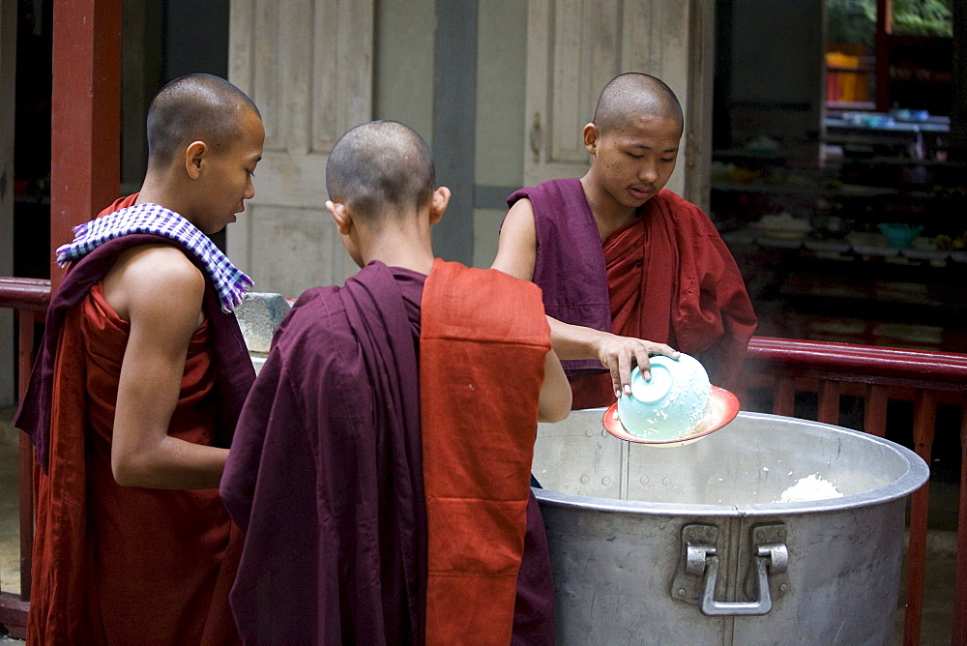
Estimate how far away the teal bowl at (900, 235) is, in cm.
612.9
